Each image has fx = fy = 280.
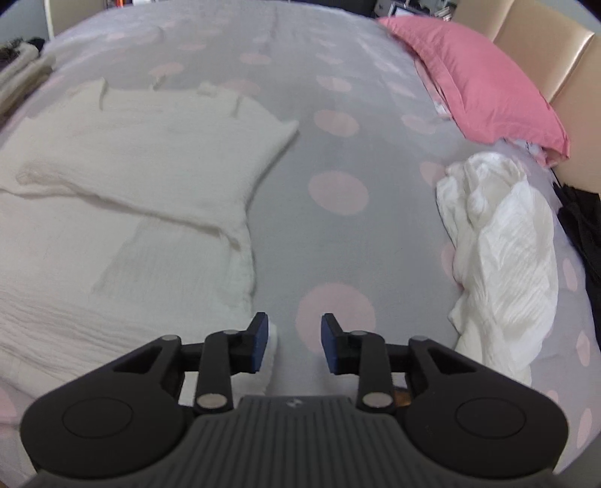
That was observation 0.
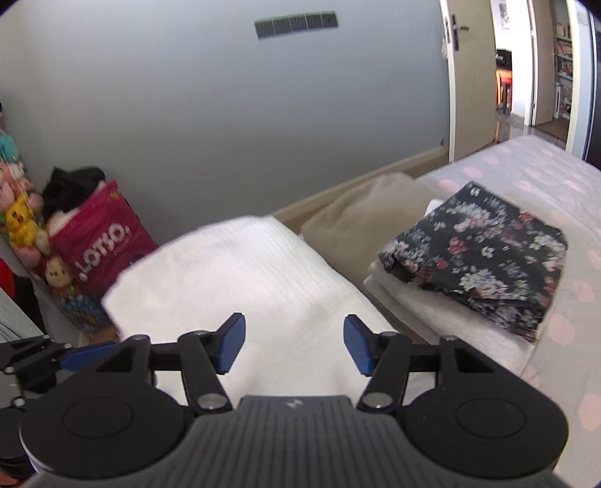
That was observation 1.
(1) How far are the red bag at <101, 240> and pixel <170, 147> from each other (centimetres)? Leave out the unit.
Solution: 50.0
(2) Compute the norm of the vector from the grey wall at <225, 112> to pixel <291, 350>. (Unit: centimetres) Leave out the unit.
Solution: 118.2
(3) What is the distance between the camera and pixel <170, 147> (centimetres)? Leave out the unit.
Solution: 109.7
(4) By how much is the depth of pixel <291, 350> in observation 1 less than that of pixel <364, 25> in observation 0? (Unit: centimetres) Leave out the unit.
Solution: 69.2
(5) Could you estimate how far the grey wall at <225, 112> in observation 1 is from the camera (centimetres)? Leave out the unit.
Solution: 111.5
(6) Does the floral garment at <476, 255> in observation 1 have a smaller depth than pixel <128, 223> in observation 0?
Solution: No
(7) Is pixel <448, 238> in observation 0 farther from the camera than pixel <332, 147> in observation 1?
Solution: No
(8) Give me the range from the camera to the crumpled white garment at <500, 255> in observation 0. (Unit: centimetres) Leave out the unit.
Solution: 26.8
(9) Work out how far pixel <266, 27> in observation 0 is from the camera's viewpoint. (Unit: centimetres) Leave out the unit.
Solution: 64.3
